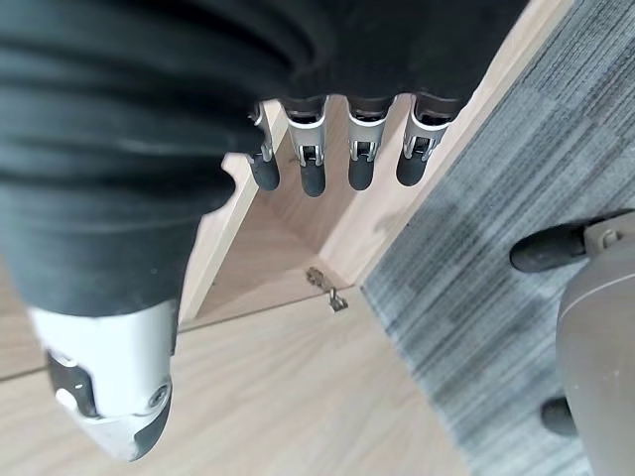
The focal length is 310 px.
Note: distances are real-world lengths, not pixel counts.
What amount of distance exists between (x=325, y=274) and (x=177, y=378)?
38.4 centimetres

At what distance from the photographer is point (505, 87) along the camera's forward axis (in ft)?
1.75

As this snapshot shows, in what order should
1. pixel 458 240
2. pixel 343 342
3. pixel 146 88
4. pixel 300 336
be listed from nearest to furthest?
1. pixel 146 88
2. pixel 300 336
3. pixel 343 342
4. pixel 458 240

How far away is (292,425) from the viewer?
369 mm

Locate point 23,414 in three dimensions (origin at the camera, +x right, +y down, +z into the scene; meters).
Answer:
(-0.197, 0.114, 0.221)

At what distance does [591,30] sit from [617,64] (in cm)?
6.8

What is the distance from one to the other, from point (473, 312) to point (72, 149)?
0.68 metres

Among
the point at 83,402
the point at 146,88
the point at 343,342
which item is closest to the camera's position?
the point at 146,88

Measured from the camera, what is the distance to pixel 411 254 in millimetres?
657

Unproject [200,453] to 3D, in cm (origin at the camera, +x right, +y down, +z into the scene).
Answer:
(-9.1, 18.2, 28.7)

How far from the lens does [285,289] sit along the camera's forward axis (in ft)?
1.69

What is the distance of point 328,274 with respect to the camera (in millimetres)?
653

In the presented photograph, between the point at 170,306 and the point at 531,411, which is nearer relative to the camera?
the point at 170,306

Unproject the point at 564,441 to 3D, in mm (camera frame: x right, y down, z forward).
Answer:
(454, 325, 534)

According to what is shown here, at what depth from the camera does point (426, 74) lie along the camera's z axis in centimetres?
7.4

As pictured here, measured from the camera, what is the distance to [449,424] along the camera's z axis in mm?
640

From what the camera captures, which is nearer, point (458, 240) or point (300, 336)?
point (300, 336)

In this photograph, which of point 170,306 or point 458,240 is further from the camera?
point 458,240

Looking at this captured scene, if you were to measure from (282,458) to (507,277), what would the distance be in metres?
0.49

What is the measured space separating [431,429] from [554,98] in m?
0.60

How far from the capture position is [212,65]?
0.04m

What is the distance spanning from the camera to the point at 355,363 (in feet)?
1.72

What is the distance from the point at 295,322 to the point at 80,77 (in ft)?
1.51
